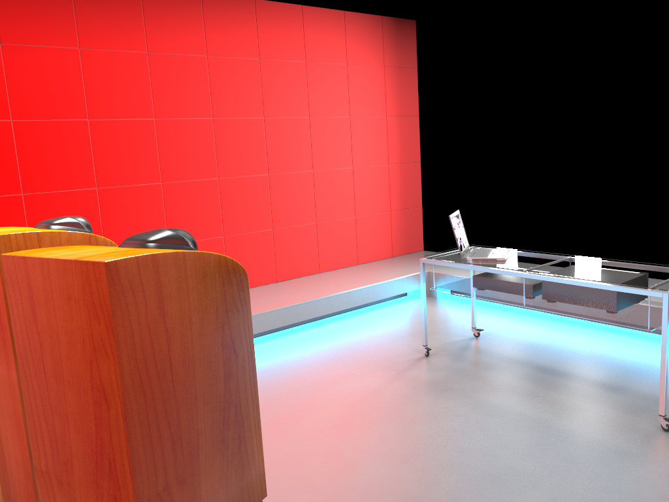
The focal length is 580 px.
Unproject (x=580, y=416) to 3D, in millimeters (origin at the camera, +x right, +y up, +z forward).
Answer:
(1260, -845, 2967)

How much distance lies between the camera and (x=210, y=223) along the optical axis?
4.91 meters

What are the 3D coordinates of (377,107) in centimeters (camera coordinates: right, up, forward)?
(45, 148, 597)

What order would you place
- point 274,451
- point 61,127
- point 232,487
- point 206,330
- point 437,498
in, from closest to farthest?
1. point 206,330
2. point 232,487
3. point 437,498
4. point 274,451
5. point 61,127

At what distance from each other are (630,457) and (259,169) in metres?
3.66

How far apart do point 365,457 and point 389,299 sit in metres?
2.86

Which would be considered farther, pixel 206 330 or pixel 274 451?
pixel 274 451

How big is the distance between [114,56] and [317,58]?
1.90 m

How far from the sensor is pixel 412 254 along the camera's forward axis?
6399mm

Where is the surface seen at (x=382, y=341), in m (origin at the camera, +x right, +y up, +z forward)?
(0.36, -0.67, 4.32)

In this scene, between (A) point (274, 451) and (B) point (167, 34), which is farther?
(B) point (167, 34)

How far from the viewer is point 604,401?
3119mm

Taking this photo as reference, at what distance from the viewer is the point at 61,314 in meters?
0.68

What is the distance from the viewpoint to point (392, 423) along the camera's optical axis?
3.00 meters

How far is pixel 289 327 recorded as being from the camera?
4.79 meters

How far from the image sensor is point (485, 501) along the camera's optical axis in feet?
7.57

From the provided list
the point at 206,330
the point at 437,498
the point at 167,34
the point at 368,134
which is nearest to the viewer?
the point at 206,330

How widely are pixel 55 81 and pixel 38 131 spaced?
1.23 feet

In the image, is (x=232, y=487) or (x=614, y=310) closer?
(x=232, y=487)

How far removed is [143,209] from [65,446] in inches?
159

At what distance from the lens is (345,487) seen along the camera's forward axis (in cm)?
246

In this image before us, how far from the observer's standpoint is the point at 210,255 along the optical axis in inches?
29.6

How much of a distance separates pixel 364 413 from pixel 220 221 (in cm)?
243
